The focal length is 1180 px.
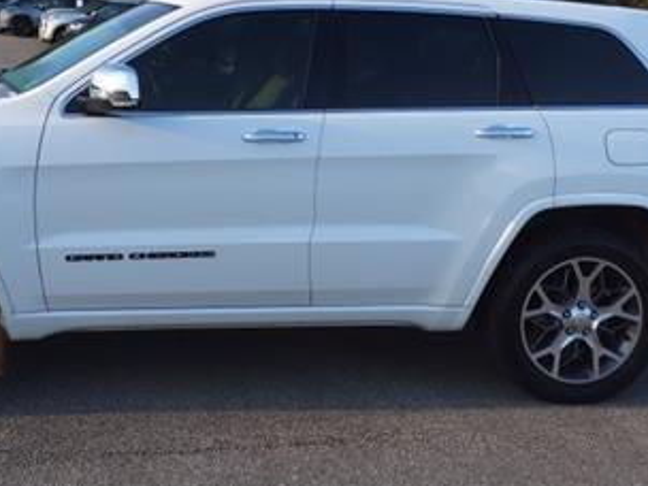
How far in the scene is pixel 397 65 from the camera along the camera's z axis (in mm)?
5241

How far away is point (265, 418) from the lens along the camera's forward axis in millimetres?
5015

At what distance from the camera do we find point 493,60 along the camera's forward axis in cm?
536

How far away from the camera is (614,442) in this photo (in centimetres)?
502

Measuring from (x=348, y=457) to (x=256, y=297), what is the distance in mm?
821

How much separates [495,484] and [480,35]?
6.70ft

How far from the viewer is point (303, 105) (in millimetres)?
5079

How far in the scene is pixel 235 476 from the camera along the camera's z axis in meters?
4.43

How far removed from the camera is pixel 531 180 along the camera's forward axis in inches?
207

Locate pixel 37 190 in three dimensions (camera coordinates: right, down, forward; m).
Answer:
(-1.18, -0.21, 4.75)

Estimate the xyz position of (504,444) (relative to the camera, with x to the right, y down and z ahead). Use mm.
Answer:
(726, 815, 4914)

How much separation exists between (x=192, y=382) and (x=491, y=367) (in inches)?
59.1

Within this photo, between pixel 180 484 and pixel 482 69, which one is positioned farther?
pixel 482 69

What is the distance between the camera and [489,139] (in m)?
5.21

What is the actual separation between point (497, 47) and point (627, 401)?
5.63 feet

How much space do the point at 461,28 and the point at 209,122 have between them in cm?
127

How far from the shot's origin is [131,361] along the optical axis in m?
5.63

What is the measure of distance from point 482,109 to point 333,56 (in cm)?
71

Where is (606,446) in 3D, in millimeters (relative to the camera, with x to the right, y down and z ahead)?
(1144, 825, 4966)

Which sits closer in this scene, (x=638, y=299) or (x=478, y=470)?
(x=478, y=470)
